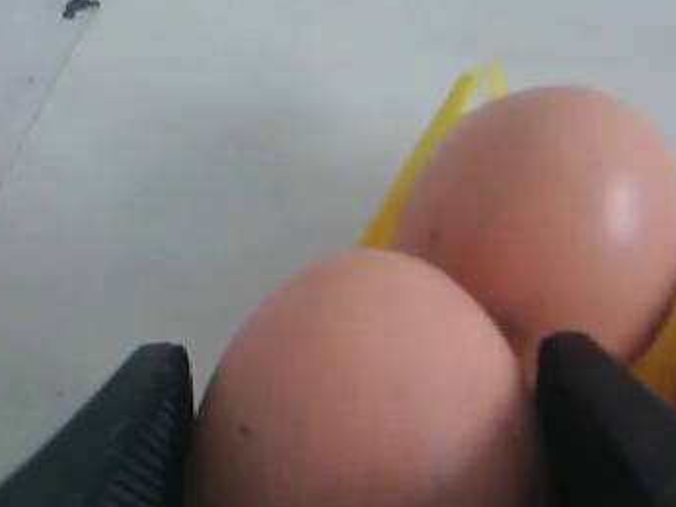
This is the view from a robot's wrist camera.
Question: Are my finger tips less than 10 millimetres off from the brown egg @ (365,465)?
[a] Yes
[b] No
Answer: b

